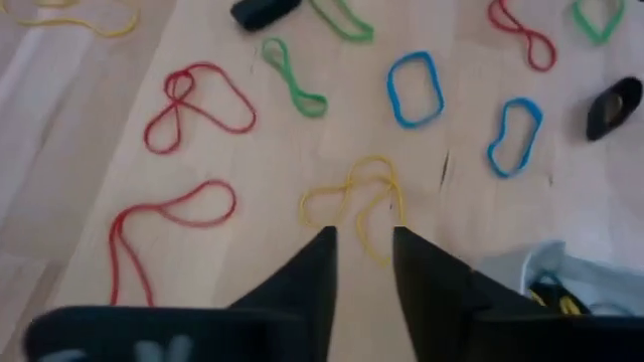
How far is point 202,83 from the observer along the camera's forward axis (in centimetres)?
24.7

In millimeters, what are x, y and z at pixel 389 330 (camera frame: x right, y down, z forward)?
(43, 96, 215)

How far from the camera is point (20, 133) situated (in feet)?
0.732

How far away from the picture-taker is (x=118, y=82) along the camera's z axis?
0.240 m

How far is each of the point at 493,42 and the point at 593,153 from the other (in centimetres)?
12.5

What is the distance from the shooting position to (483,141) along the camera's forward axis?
0.260 metres

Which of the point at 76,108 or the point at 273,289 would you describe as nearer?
the point at 273,289

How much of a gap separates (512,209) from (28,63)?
0.376m

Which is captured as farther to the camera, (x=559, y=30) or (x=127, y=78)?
(x=559, y=30)

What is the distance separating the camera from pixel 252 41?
261mm

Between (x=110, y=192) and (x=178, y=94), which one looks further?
(x=178, y=94)

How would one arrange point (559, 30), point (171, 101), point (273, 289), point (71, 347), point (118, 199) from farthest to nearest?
1. point (559, 30)
2. point (171, 101)
3. point (118, 199)
4. point (273, 289)
5. point (71, 347)

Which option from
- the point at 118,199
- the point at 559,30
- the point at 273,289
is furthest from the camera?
the point at 559,30

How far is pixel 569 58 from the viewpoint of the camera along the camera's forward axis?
0.954 ft

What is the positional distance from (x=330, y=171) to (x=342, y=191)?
0.057 feet

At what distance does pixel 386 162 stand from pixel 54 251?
231 millimetres

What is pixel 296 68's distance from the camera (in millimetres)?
259

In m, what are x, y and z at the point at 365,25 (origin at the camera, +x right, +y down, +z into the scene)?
(0.035, -0.136, 0.276)

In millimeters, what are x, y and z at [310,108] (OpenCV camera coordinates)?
(-11, -59, 251)

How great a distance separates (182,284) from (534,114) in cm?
30.0

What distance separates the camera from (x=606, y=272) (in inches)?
9.04

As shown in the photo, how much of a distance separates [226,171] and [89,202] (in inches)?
3.62

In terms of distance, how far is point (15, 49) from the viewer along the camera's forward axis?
238 mm
